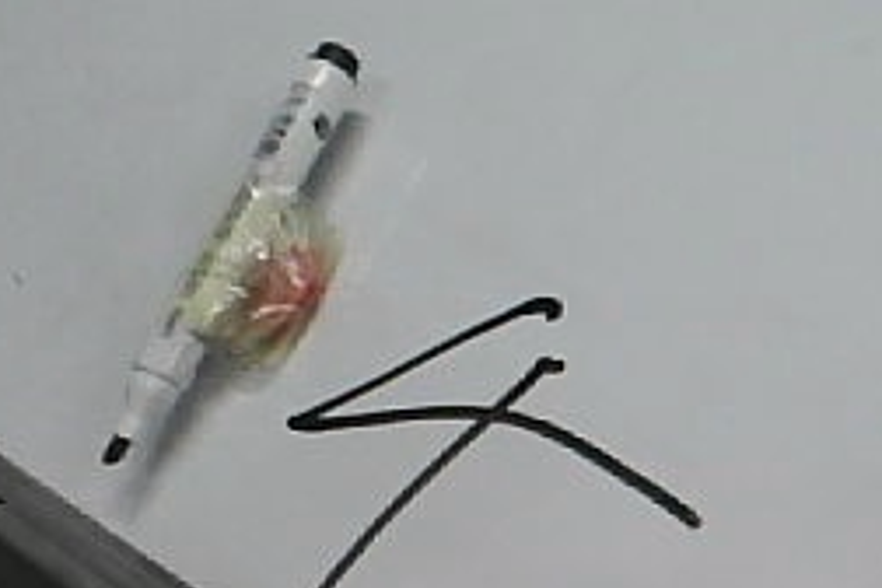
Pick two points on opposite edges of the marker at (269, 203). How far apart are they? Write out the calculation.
Actual size ≈ 12.2 cm
Edges: (135, 443), (352, 56)
Size in pixels = sqrt((352 - 135)^2 + (443 - 56)^2) = 444 px
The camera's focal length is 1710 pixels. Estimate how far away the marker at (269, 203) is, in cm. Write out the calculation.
Depth = focal length * actual size / size in pixels = 1710 * 12.2 / 444 = 47.0 cm
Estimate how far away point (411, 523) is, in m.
0.421
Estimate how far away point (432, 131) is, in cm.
48.3
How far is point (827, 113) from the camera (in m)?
0.433
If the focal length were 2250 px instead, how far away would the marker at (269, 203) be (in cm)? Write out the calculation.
Depth = focal length * actual size / size in pixels = 2250 * 12.2 / 444 = 61.8 cm
